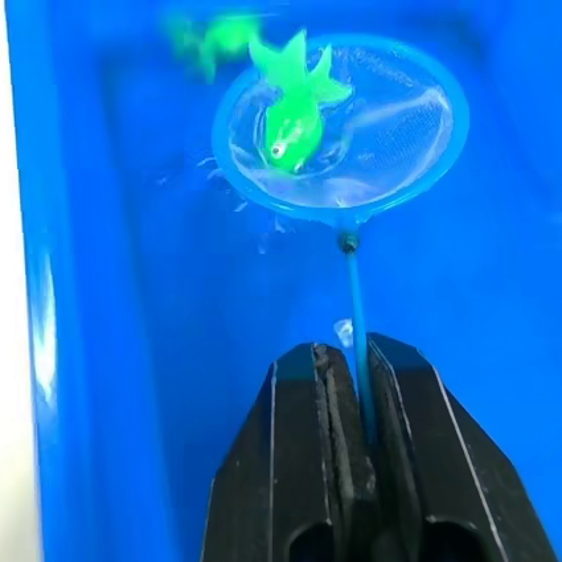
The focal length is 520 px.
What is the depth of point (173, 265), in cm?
17.0
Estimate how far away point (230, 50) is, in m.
0.20
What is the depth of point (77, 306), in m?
0.11
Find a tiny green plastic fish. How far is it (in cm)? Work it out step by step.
Position in the image: (294, 124)
Opposite edges: (273, 103), (350, 91)
Span in the image = √((350 − 273)² + (103 − 91)²) = 78 px
True span ≈ 2.4 cm
Depth = focal length × true span ÷ span in the image = 520 × 2.4 ÷ 78 = 16.0 cm
